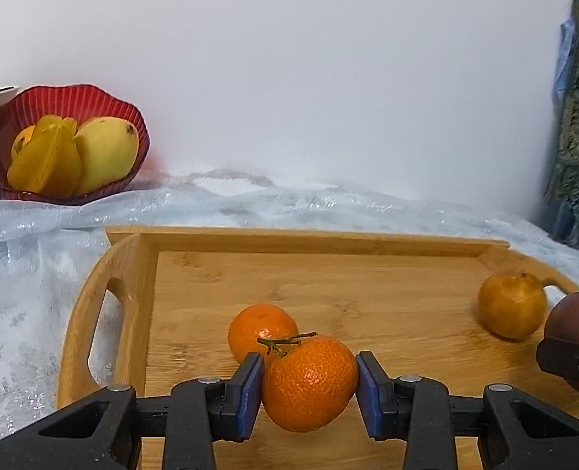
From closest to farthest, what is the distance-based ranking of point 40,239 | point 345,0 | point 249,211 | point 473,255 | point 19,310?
point 19,310, point 40,239, point 473,255, point 249,211, point 345,0

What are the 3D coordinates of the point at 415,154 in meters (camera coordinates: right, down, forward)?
(0.210, -0.137, 0.663)

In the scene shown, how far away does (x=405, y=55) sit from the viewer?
58.7 cm

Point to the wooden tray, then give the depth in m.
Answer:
(370, 245), 0.353 m

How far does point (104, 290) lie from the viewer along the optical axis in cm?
21.4

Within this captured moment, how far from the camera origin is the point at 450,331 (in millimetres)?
269

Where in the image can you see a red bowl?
(60, 107)

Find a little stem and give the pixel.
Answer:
[291, 341]

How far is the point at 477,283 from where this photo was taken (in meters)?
0.336

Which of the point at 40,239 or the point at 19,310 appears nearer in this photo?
the point at 19,310

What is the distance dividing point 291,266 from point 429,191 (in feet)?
1.501

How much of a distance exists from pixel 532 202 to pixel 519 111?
0.196 meters

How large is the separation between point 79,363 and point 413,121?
61.1 cm

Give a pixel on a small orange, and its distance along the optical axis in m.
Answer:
(259,330), 0.207 m

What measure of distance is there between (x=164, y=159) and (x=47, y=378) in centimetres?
47.2

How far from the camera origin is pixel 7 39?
484 millimetres

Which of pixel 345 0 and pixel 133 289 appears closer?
pixel 133 289

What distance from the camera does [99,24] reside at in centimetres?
50.8

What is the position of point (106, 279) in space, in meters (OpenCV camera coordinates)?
(-0.107, 0.025, 0.224)

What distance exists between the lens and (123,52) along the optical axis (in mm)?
534

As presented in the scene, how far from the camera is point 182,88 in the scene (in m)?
0.572

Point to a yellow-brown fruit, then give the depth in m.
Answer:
[511, 304], 0.249 m
